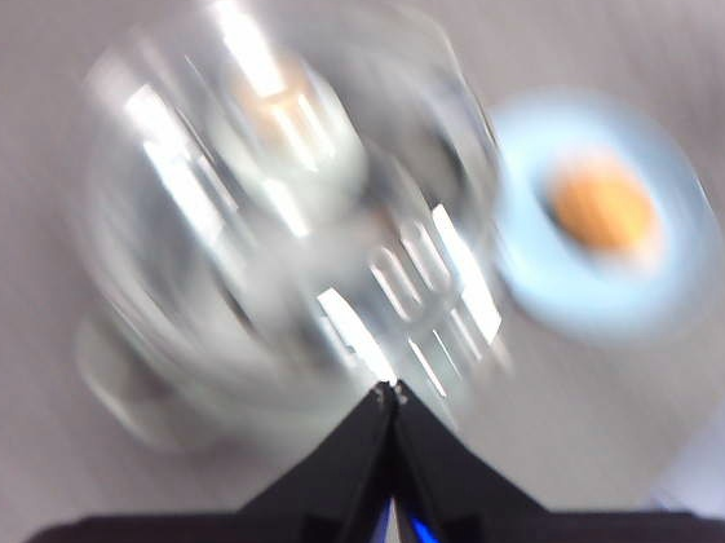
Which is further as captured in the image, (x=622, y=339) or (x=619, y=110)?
(x=619, y=110)

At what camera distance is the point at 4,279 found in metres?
0.486

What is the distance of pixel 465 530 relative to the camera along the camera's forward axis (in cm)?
6.2

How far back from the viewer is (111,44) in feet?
1.955

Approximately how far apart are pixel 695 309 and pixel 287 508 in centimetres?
46.2

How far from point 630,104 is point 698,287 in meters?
0.195

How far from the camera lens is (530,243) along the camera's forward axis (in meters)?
0.478

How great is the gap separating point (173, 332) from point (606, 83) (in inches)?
18.46

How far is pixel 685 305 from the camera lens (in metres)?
0.452

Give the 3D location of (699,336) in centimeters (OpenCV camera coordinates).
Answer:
(26.0, 5.0, 44.2)

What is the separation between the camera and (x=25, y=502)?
1.326 ft

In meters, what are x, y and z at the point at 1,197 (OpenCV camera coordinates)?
(-0.310, -0.064, 0.525)

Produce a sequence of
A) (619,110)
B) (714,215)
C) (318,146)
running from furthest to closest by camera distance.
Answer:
1. (619,110)
2. (714,215)
3. (318,146)

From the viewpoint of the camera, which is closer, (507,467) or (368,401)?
(368,401)

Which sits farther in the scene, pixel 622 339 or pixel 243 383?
pixel 622 339

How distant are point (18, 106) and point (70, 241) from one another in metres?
0.167

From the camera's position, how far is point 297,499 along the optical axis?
0.082 m

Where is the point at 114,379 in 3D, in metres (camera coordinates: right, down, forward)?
(-0.183, 0.080, 0.443)

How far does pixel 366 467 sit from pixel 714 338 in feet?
1.451

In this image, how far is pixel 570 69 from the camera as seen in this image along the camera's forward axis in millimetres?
570

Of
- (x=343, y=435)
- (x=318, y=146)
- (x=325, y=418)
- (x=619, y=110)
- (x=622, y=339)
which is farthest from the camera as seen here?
(x=619, y=110)

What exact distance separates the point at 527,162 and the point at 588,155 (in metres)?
0.056

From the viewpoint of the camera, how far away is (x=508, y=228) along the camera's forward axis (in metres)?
0.485
